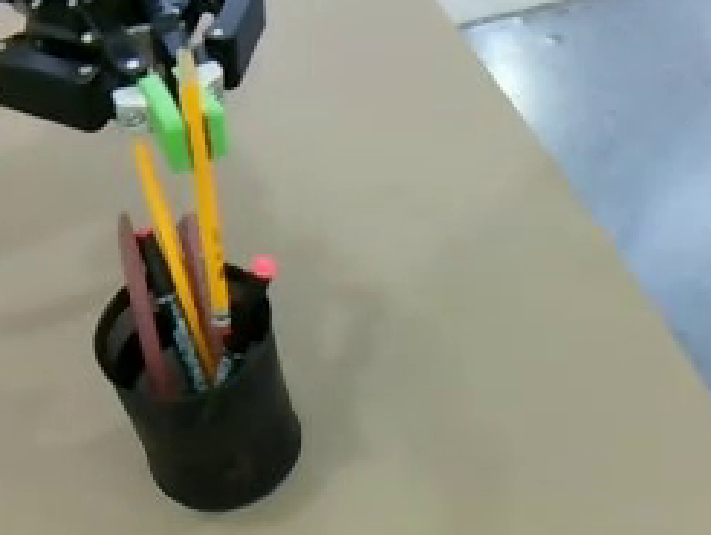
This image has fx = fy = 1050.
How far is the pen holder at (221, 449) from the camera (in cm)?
48.9
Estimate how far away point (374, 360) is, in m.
0.58
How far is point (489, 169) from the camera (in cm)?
66.0
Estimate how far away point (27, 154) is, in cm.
71.0
